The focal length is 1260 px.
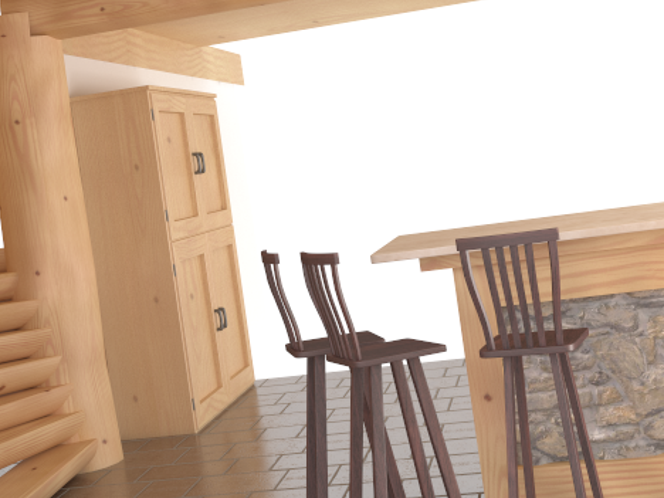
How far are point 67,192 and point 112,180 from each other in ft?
2.29

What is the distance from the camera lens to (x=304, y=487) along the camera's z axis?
6.82 meters

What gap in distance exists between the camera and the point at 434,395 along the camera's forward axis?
8907mm

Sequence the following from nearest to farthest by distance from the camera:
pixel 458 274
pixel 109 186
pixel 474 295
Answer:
pixel 474 295
pixel 458 274
pixel 109 186

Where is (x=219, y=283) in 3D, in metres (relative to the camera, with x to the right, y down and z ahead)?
(-0.88, 0.26, 9.82)

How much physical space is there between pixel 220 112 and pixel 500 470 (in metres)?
7.66

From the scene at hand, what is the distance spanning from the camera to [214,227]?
9737 mm

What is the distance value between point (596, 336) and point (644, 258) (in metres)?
0.42

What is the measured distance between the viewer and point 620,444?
579 centimetres

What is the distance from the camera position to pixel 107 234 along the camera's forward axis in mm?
8633

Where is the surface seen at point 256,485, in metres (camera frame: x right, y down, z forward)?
(-0.42, 1.30, 6.98)

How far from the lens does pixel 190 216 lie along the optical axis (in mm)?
9266

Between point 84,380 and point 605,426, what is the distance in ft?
11.4

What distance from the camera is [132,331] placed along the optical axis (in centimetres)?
867

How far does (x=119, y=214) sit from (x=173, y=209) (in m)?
0.43

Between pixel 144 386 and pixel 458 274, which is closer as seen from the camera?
pixel 458 274

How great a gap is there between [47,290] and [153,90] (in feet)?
5.46

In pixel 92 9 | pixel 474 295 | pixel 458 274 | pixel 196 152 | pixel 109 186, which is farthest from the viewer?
pixel 196 152

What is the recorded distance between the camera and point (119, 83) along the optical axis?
9.76 m

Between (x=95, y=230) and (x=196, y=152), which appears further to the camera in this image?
(x=196, y=152)

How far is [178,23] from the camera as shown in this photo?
407 inches

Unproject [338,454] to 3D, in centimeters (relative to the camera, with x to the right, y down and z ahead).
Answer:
(3, 120, 747)
